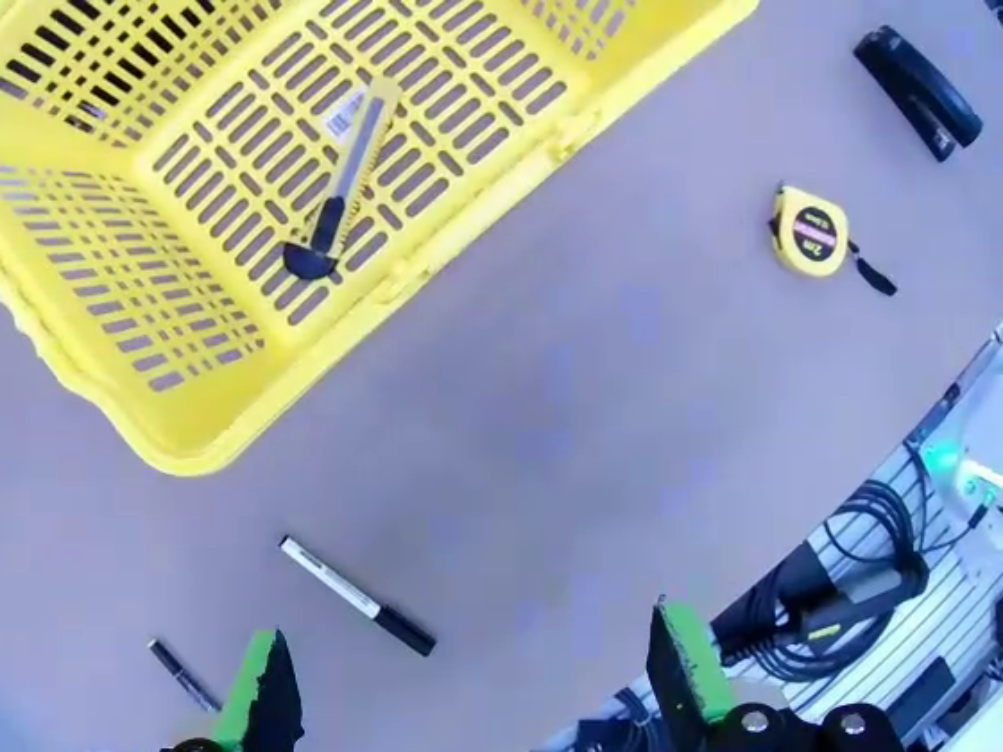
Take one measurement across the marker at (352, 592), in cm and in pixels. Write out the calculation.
Physical size ≈ 13.4 cm
Endpoints: (283, 541), (430, 649)
Apparent size = √((430 - 283)² + (649 - 541)²) = 182 px
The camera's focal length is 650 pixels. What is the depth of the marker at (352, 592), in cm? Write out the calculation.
Distance from the camera = focal length × physical size / apparent size = 650 × 13.4 / 182 = 47.9 cm
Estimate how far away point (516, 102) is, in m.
0.389
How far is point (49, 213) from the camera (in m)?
0.288
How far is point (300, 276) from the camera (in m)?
0.407
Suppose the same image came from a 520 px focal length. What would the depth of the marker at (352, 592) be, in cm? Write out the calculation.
Distance from the camera = focal length × physical size / apparent size = 520 × 13.4 / 182 = 38.3 cm
